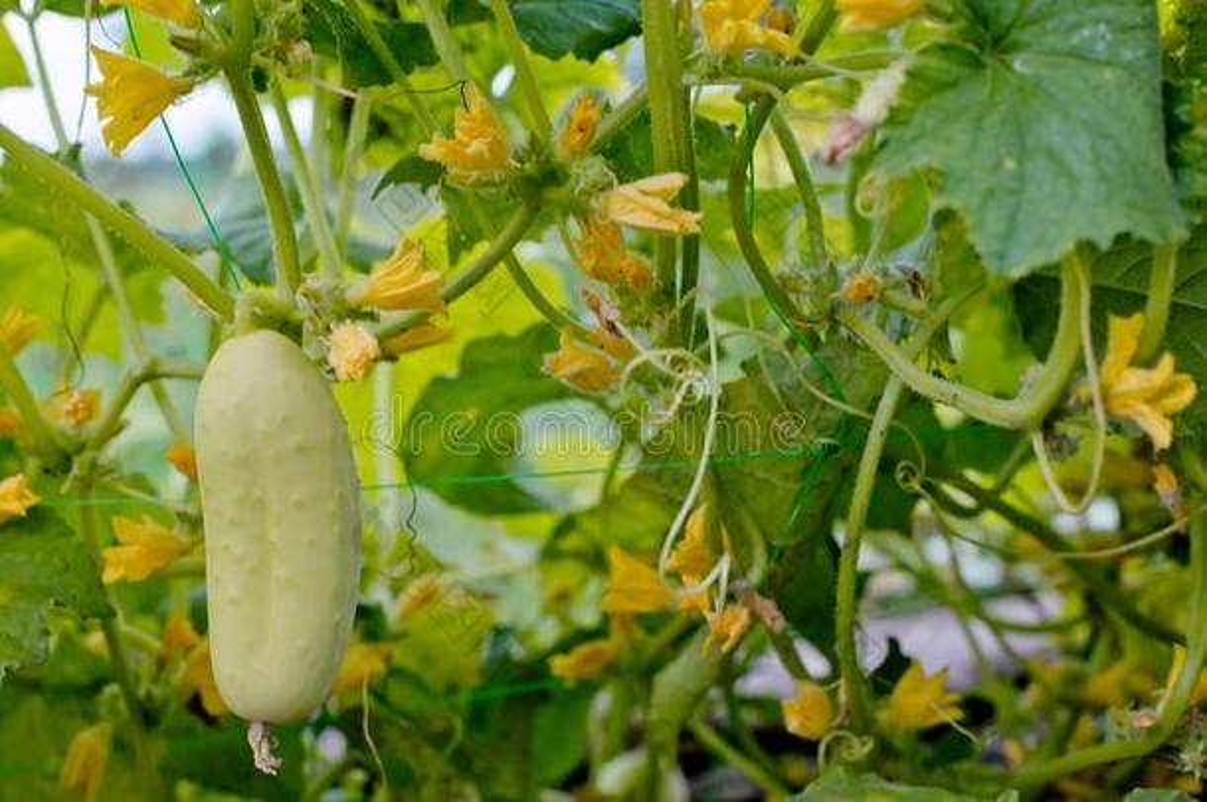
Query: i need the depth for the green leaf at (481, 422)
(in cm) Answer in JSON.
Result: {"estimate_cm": 102.0}
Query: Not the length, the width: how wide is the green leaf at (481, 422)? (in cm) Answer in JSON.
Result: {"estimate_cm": 6.9}
